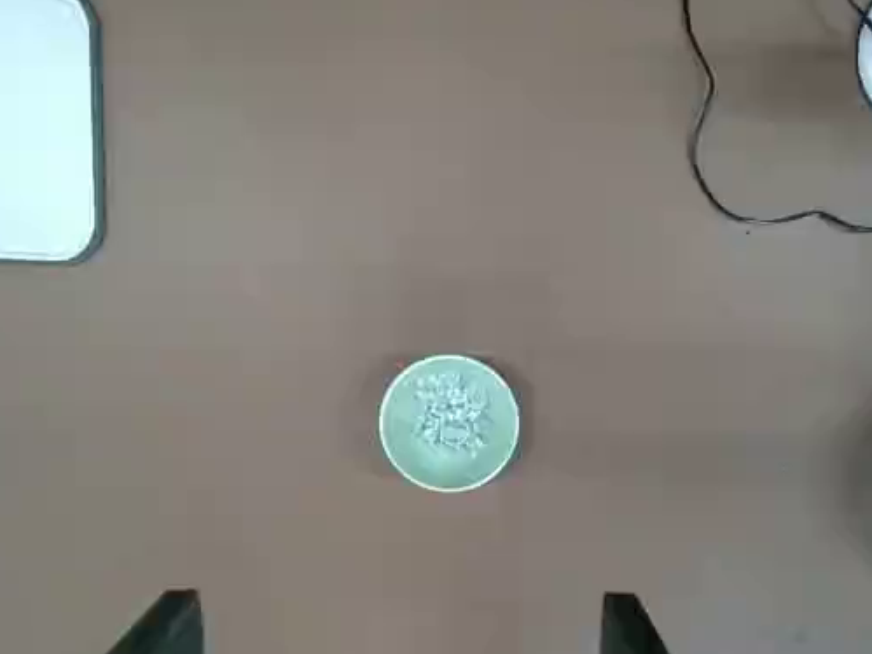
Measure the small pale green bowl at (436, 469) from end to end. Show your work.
Actual span ≈ 12.5 cm
Edge pixels: (378, 424), (518, 424)
Span in pixels = 518 - 378 = 140 px
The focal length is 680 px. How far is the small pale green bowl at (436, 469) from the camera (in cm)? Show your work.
Distance = focal length · actual span / span in pixels = 680 · 12.5 / 140 = 60.7 cm
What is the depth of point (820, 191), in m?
0.60
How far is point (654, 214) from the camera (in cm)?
60.9
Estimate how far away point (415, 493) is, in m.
0.65
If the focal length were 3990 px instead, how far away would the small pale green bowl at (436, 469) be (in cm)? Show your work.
Distance = focal length · actual span / span in pixels = 3990 · 12.5 / 140 = 356.2 cm
